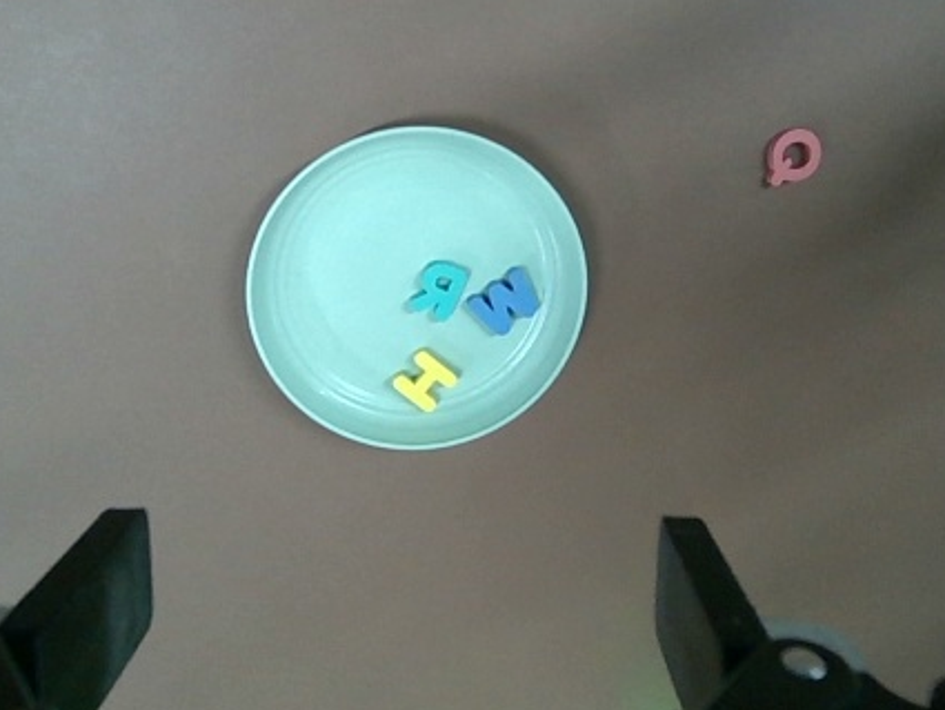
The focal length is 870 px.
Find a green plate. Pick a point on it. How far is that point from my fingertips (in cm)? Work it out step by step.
Where the fingertips would meet: pixel (406, 560), depth ≈ 16.4 cm
Green plate: pixel (396, 201), depth ≈ 51.0 cm
Forward = object depth − fingertip depth = 51.0 − 16.4 = 34.6 cm
Right of the fingertips ≈ -2.7 cm
Down from the fingertips ≈ -8.2 cm
Total distance = √(forward² + right² + down²) = √(34.6² + (-2.7)² + (-8.2)²) = 35.7 cm
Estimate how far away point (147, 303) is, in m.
0.511
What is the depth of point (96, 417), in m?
0.525
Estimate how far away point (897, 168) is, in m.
0.551
